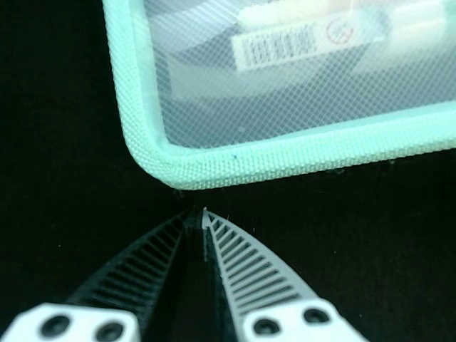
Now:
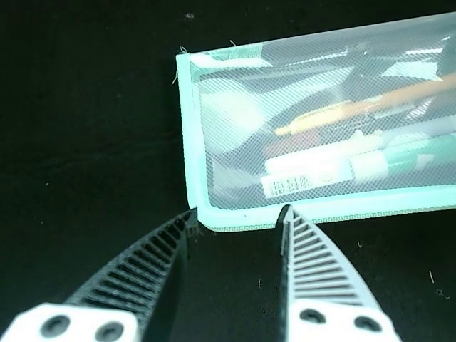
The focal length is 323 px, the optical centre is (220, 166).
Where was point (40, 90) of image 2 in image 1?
out of view
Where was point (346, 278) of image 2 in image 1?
on the gripper
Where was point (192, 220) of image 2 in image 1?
on the gripper
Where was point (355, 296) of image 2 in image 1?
on the gripper
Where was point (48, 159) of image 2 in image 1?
out of view
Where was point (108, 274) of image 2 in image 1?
on the gripper
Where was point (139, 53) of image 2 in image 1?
out of view
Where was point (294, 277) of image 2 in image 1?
on the gripper
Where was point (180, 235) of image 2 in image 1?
on the gripper
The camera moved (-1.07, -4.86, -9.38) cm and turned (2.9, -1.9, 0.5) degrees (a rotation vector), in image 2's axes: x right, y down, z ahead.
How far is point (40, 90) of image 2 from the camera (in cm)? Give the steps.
Match in image 1: out of view, so can't triangulate
Depth by eye ~ 23.4 cm
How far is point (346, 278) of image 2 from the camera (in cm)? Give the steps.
Match in image 1: it moves with the camera, so can't triangulate
Depth by eye ~ 9.1 cm
